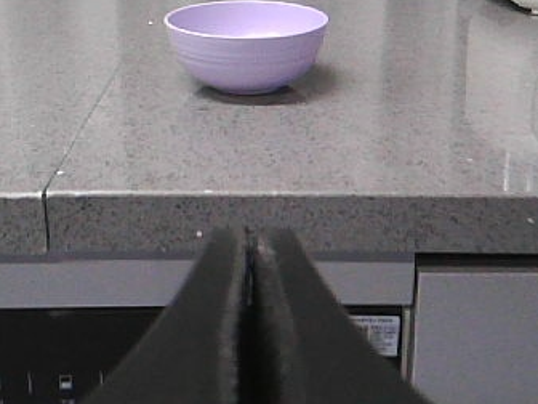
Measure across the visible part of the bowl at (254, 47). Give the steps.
True size ≈ 11.2 cm
Opposite edges: (173, 47), (319, 47)
Size in pixels = 319 − 173 = 146 px
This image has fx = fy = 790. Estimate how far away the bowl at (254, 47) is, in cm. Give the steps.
Distance = focal length × true size ÷ size in pixels = 790 × 11.2 ÷ 146 = 60.6 cm
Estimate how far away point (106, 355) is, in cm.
51.8
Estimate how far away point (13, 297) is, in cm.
50.1
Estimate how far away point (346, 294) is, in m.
0.503
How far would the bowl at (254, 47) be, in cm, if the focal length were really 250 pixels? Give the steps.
Distance = focal length × true size ÷ size in pixels = 250 × 11.2 ÷ 146 = 19.2 cm
